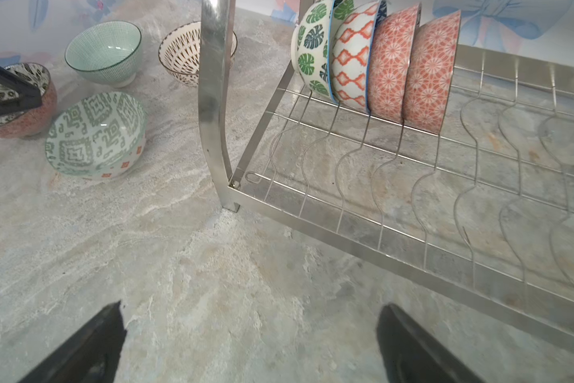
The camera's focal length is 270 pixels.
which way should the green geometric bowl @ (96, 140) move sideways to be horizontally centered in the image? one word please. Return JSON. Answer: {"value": "right"}
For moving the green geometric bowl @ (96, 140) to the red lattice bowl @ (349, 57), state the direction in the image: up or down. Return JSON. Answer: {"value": "up"}
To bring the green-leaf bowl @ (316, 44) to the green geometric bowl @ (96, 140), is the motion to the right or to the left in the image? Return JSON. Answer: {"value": "left"}
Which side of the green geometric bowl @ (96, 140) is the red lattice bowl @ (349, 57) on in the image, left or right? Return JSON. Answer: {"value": "right"}
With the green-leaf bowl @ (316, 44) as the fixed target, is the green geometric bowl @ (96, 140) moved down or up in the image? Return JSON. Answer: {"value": "up"}
